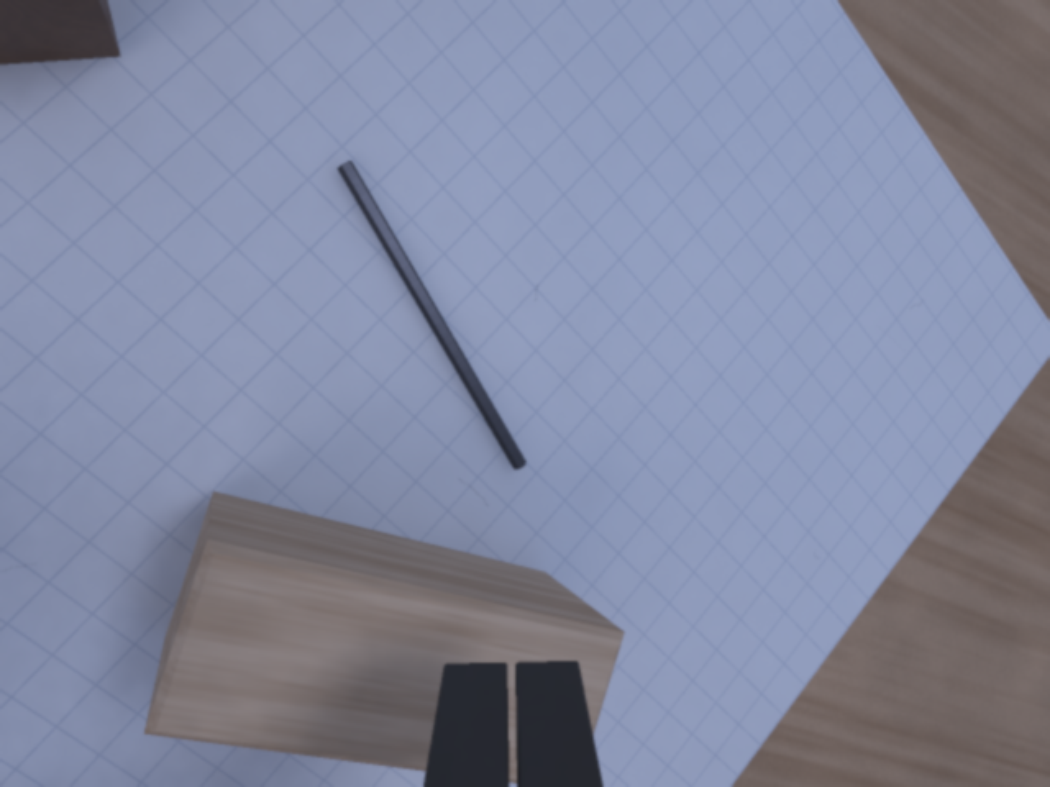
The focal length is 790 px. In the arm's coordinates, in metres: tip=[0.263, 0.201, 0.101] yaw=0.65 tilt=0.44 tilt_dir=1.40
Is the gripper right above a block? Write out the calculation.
Block: pixel (350, 636)
Where the gripper would land: (454, 632)
Gap right in the picture ~ -0.019 m
Gap up in the picture ~ 0.002 m
Picture right, in the arm's axes = (cos(yaw), sin(yaw)) = (cos(0.65), sin(0.65)) = (0.796, 0.605)
Picture up, in the arm's axes = (-sin(yaw), cos(yaw)) = (-0.605, 0.796)
Move = gap right * picture right + gap up * picture up = -0.019 * (0.796, 0.605) + 0.002 * (-0.605, 0.796) = (-0.016, -0.010) m
Target = tip + move = (0.263, 0.201) + (-0.016, -0.010) = (0.247, 0.191) m
Length of the move = sqrt((-0.016)**2 + (-0.010)**2) = 0.019 m
Lined up (within 0.02 m)? 0.019 < 0.02, so yes
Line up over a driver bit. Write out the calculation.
Driver bit: pixel (430, 312)
Where the gripper would land: (454, 632)
Gap right in the picture ~ 0.006 m (measured in the arm's xy plane; from this camera angle, the point appears left of the landing spot)
Gap up in the picture ~ 0.057 m
Picture right, in the arm's axes = (cos(yaw), sin(yaw)) = (cos(0.65), sin(0.65)) = (0.796, 0.605)
Picture up, in the arm's axes = (-sin(yaw), cos(yaw)) = (-0.605, 0.796)
Move = gap right * picture right + gap up * picture up = 0.006 * (0.796, 0.605) + 0.057 * (-0.605, 0.796) = (-0.030, 0.049) m
Target = tip + move = (0.263, 0.201) + (-0.030, 0.049) = (0.233, 0.250) m
Length of the move = sqrt((-0.030)**2 + 0.049**2) = 0.057 m
Lined up to begin with (within 0.02 m)? 0.057 >= 0.02, so no
